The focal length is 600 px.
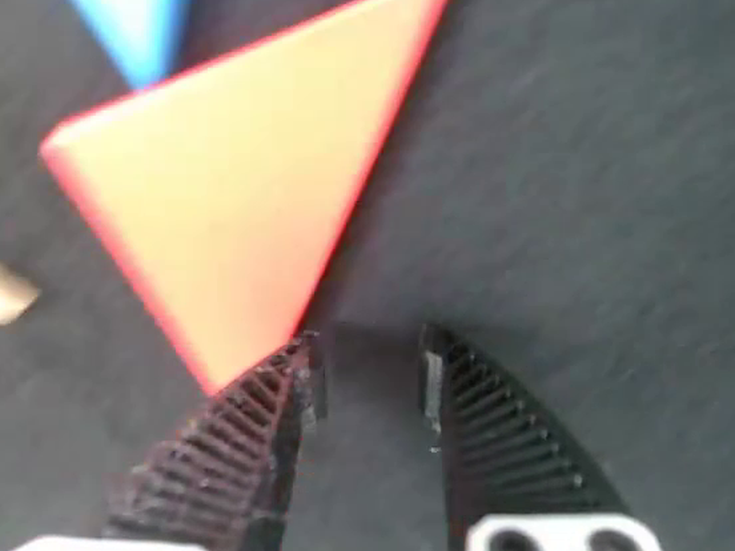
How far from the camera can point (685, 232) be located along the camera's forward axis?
0.361ft

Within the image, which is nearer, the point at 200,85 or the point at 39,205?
the point at 200,85

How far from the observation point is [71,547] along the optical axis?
7.6cm

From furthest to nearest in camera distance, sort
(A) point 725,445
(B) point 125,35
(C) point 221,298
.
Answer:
(A) point 725,445 → (C) point 221,298 → (B) point 125,35

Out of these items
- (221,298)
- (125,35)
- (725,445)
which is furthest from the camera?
(725,445)

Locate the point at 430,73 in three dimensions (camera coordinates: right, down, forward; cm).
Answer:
(1.0, -3.3, 9.9)

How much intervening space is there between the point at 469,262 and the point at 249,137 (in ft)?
0.154

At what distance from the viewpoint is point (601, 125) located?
0.102 metres

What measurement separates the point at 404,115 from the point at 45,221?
0.071m

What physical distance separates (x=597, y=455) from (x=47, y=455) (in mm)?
129

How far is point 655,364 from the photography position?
0.124 m

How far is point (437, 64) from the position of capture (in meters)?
0.098

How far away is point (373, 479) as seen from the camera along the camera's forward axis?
144 millimetres

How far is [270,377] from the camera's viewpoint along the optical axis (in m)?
0.109

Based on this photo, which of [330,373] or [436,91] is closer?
[436,91]

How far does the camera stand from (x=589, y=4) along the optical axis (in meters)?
0.093

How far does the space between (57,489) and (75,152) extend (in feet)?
0.312

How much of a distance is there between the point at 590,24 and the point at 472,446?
0.226 ft

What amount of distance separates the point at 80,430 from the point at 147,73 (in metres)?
0.088

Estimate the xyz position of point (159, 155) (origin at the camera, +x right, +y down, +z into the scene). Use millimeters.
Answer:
(-34, -19, 98)

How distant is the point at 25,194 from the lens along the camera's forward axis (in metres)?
0.114

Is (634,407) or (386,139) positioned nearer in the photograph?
(386,139)

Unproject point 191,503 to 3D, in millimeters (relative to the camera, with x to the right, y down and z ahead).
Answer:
(-25, 32, 86)
